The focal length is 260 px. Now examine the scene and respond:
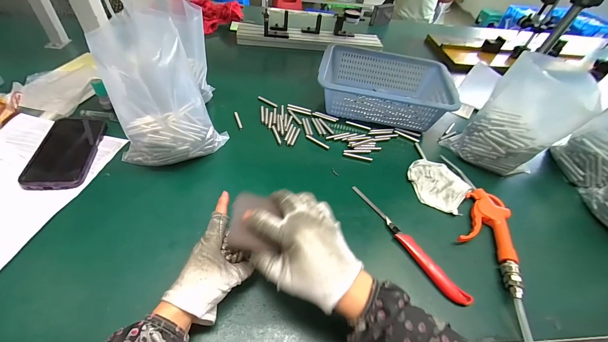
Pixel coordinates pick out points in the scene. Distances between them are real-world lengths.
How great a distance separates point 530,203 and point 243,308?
0.71m

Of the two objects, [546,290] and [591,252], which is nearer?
[591,252]

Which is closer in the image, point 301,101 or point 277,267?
point 277,267

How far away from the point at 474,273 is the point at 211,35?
103.4 centimetres

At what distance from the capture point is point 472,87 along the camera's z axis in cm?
84.4

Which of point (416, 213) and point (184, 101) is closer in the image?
point (184, 101)

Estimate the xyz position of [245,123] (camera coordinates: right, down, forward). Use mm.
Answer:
(-127, -104, 567)

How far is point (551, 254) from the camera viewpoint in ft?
2.02

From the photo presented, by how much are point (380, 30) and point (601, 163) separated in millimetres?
898

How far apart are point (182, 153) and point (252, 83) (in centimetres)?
34.0

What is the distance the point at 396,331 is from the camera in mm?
245

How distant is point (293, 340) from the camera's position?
0.991 ft

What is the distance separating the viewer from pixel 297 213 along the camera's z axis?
29.5cm

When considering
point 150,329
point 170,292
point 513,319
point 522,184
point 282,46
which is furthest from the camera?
point 282,46

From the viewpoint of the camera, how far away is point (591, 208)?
493 millimetres

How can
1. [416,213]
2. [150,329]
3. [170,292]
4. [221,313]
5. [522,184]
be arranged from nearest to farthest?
[150,329], [170,292], [221,313], [416,213], [522,184]

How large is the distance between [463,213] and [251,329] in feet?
1.28

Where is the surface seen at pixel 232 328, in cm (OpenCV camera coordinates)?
(-8.3, 18.4, 30.3)

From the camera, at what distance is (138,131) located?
1.394ft

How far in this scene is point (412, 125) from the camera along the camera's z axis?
0.60 m

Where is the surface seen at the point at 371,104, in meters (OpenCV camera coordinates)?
(0.172, -0.167, 0.657)

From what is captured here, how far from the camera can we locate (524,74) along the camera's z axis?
44.9 cm

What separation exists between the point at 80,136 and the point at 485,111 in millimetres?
779
